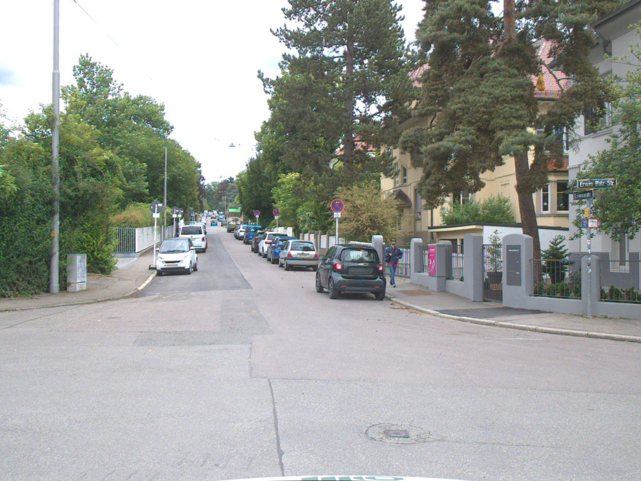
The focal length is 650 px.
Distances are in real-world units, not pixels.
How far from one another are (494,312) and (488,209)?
886 inches

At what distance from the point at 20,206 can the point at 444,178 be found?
11.5 m

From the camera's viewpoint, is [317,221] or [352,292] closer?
[352,292]

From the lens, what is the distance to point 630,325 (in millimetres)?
13133

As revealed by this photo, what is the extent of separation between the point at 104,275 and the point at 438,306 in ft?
50.1

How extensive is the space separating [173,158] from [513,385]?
60507 millimetres

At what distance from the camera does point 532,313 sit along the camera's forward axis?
1524cm

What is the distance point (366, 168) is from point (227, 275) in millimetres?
12807

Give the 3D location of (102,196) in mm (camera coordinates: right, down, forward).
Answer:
(-6568, -1271, 19457)

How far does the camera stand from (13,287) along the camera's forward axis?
17.4 meters

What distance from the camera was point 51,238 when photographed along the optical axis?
18739mm

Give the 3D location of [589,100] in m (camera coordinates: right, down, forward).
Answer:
(6.83, -3.41, 16.46)

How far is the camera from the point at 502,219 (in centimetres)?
3662

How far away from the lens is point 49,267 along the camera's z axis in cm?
1893

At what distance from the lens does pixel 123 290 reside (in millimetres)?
21853

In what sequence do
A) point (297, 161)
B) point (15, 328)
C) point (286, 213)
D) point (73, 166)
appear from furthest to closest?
point (286, 213) > point (297, 161) > point (73, 166) > point (15, 328)

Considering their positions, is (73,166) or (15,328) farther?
(73,166)

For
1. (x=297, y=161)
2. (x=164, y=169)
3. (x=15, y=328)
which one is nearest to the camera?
(x=15, y=328)

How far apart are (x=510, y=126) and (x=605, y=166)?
2728 millimetres

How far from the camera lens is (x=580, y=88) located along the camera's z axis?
648 inches

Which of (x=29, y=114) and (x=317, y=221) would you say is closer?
(x=29, y=114)

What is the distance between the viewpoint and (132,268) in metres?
32.7

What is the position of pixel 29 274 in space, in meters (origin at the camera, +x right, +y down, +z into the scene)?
(-8.06, 0.90, 17.88)
